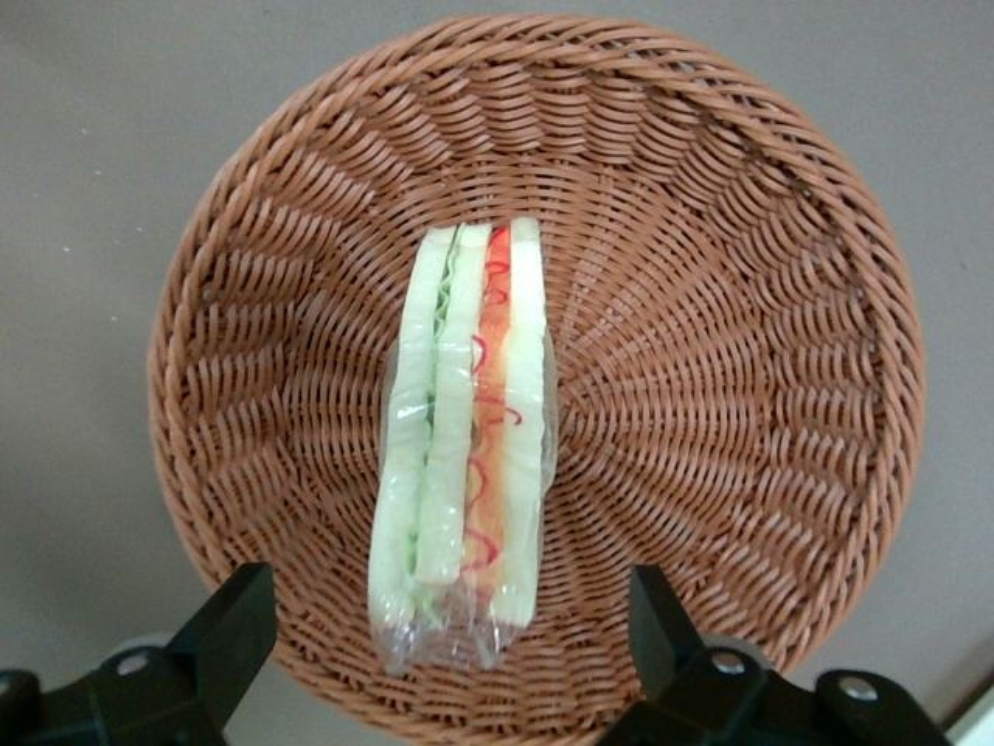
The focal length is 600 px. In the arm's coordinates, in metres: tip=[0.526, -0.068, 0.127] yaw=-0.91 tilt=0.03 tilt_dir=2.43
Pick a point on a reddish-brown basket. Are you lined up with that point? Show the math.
Reddish-brown basket: at (733, 322)
Spot straight below the gripper: (456, 574)
Gap right in the image ≈ 0.110 m
Gap up in the image ≈ 0.059 m
Image right, in the arm's axes = (cos(yaw), sin(yaw)) = (cos(-0.91), sin(-0.91)) = (0.614, -0.790)
Image up, in the arm's axes = (-sin(yaw), cos(yaw)) = (0.790, 0.614)
Move = gap right · image right + gap up · image up = 0.110 · (0.614, -0.790) + 0.059 · (0.790, 0.614) = (0.114, -0.051) m
Target = tip + move = (0.526, -0.068) + (0.114, -0.051) = (0.640, -0.119) m
Length of the move = √(0.114² + (-0.051)²) = 0.125 m
Lined up (within 0.02 m)? 0.125 ≥ 0.02, so no
